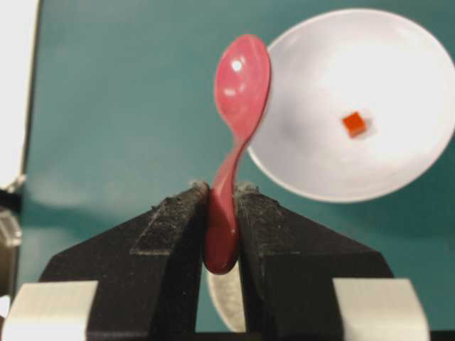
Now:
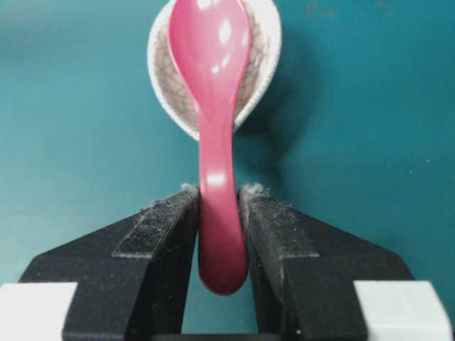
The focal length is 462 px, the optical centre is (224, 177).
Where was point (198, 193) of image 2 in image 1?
on the gripper
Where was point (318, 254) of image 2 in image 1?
on the gripper
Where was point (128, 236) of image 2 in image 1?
on the gripper
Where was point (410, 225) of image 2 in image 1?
out of view
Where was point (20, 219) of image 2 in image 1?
out of view
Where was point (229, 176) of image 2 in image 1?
moved
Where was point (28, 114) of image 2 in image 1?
hidden
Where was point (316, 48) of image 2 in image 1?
hidden
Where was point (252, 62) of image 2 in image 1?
hidden
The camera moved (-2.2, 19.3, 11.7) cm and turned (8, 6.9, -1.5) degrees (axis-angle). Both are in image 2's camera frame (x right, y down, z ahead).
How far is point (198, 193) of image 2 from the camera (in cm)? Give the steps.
In image 1: it moves with the camera, so can't triangulate
Depth by eye ≈ 15.3 cm
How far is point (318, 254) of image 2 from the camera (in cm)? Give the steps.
In image 1: it moves with the camera, so can't triangulate
Depth by eye ≈ 8.7 cm
